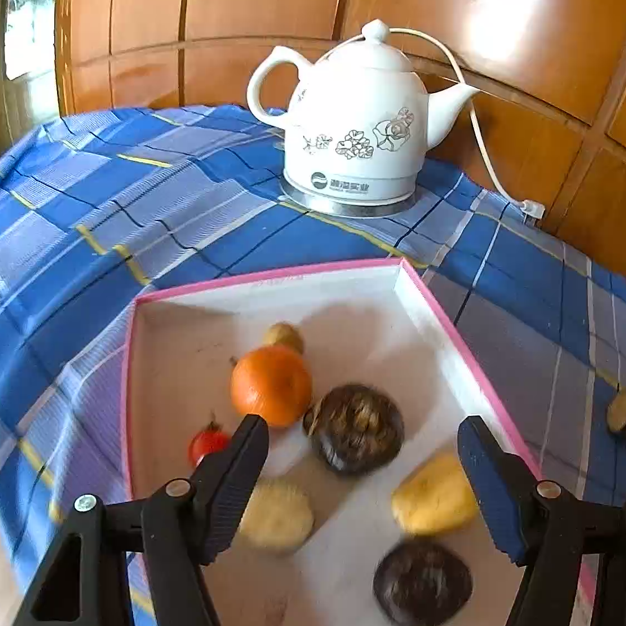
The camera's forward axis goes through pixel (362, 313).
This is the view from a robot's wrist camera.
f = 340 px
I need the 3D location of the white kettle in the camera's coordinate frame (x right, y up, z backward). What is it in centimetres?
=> [0.1, 17.9, -25.4]
